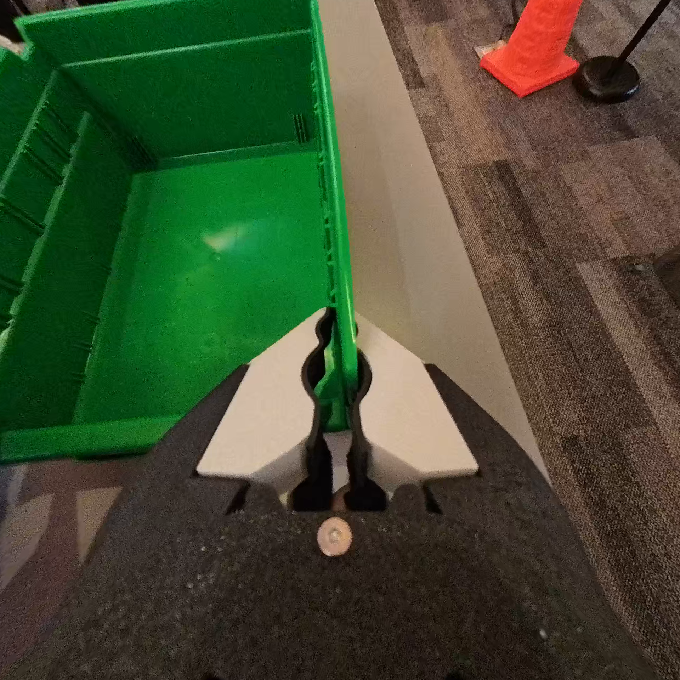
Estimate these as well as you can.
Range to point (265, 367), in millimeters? 94
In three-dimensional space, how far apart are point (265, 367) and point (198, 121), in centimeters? 28.5
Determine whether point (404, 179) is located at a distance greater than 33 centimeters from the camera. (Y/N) N
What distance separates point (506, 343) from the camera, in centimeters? 84.6
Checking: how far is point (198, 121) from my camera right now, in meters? 0.259
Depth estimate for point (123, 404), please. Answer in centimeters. 20.1
